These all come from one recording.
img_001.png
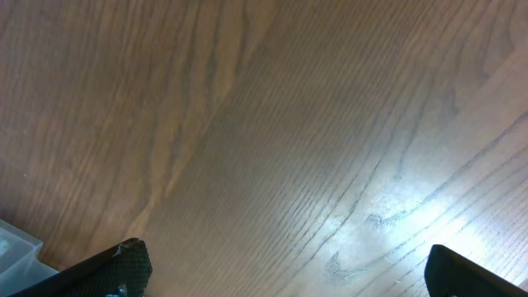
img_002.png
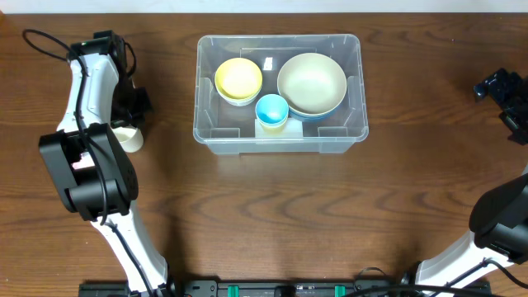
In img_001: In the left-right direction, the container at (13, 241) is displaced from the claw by 0.295 m left.
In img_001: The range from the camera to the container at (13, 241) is 0.314 m.
